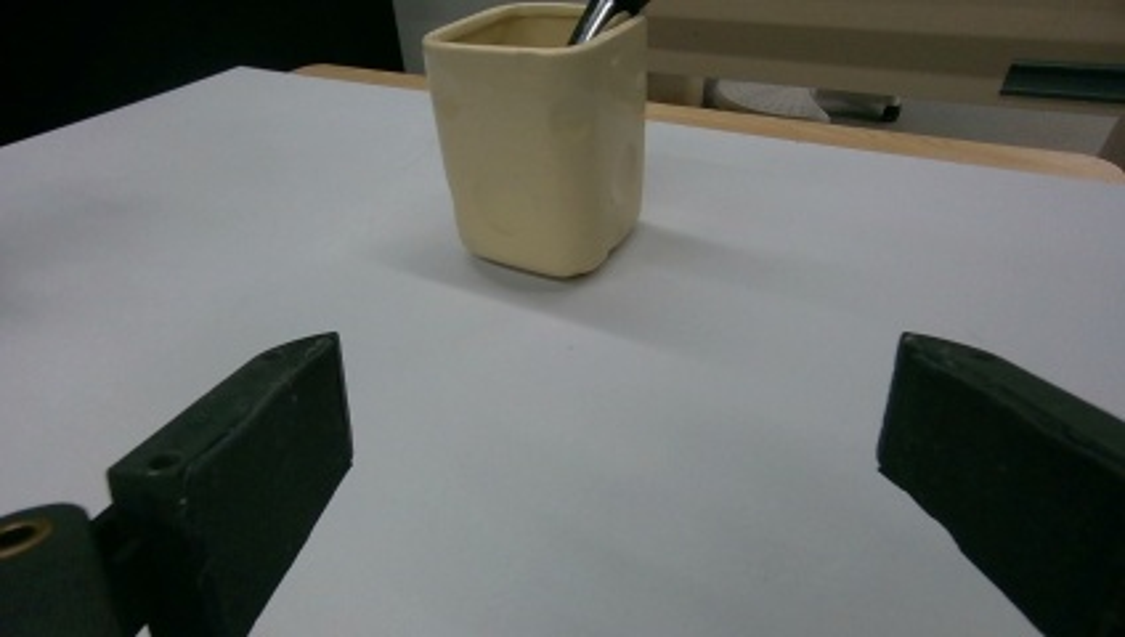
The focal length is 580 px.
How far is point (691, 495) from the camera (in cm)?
19.0
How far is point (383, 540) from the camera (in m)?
0.18
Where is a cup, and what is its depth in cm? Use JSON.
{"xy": [537, 131], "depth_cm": 23.3}
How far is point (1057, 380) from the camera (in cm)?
21.8
